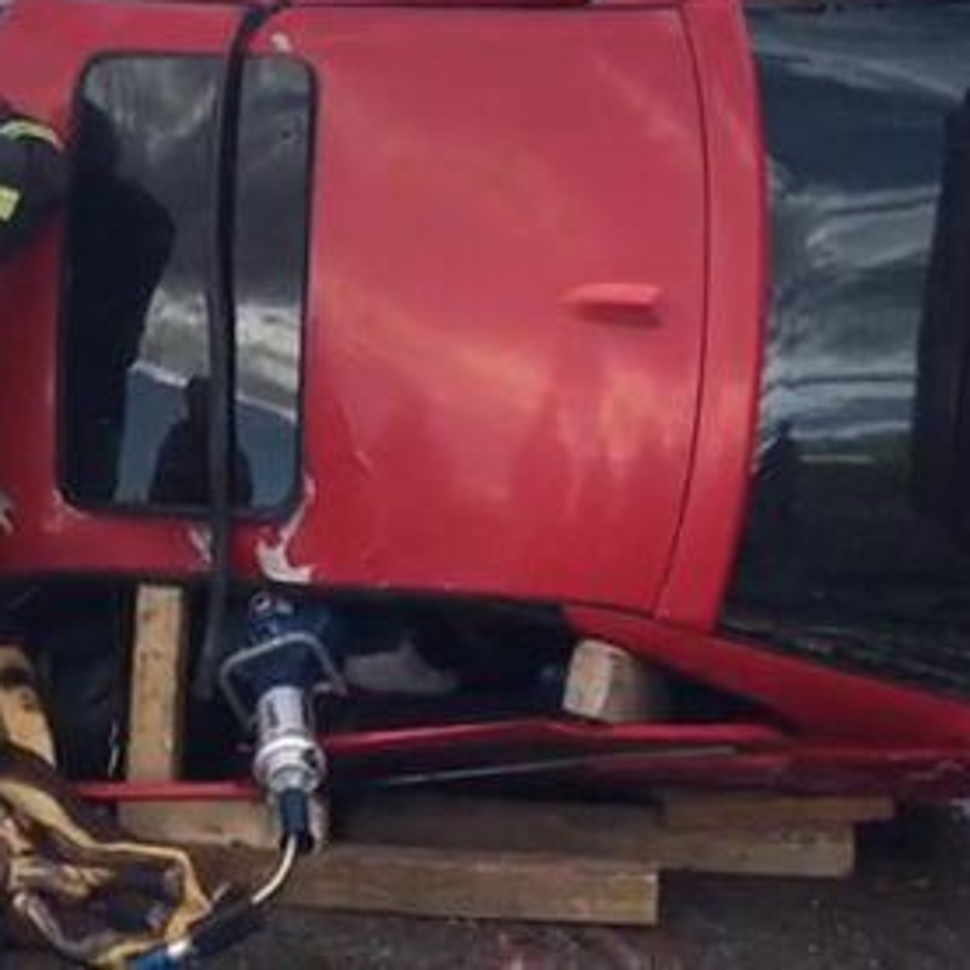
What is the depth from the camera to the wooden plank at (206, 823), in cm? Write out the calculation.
Edges: (118, 819), (274, 826)
Physical size parallel to the image plane ≈ 27.9 cm
Apparent size = sqrt((274 - 118)^2 + (826 - 819)^2) = 156 px
Focal length ≈ 2420 px
Depth = focal length * physical size / apparent size = 2420 * 27.9 / 156 = 432.8 cm
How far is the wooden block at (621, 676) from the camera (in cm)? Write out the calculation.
Edges: (561, 690), (667, 690)
Physical size parallel to the image plane ≈ 17.3 cm
Apparent size = 667 - 561 = 106 px
Depth = focal length * physical size / apparent size = 2420 * 17.3 / 106 = 395.0 cm
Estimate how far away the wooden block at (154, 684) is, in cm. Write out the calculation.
Edges: (163, 584), (150, 784)
Physical size parallel to the image plane ≈ 35.5 cm
Apparent size = sqrt((163 - 150)^2 + (784 - 584)^2) = 200 px
Depth = focal length * physical size / apparent size = 2420 * 35.5 / 200 = 429.6 cm
